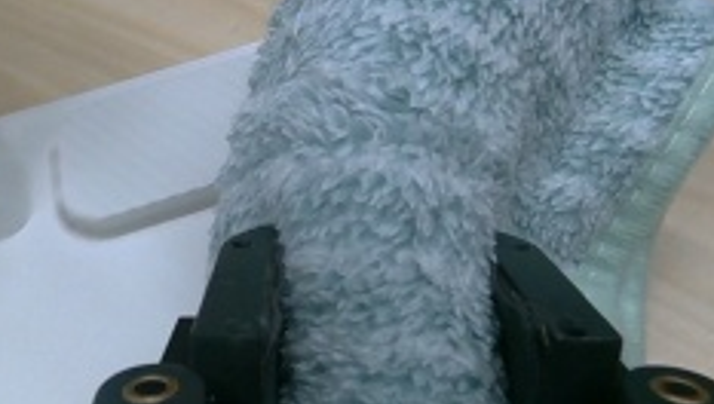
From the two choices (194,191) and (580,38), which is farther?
(194,191)

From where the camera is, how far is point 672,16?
0.360 feet

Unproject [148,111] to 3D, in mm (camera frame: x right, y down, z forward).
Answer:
(-57, -25, 180)

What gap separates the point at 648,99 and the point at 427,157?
0.042 metres

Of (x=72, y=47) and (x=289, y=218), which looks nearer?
(x=289, y=218)

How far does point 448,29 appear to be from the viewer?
0.308 feet

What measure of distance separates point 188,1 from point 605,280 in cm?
15.2

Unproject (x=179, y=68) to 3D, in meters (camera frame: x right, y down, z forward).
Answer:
(-0.051, -0.038, 0.190)

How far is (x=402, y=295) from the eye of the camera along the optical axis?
0.075 metres

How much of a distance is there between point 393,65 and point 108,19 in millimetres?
146

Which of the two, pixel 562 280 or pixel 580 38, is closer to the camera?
pixel 562 280

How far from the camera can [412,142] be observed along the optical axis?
0.087 m

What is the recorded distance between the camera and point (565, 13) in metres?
0.102

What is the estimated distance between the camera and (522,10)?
0.318ft

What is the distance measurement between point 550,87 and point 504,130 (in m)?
0.014

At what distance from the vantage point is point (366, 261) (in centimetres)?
7.8

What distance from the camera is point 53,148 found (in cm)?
17.4

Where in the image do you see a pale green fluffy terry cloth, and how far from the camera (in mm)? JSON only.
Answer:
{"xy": [464, 68], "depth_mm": 92}
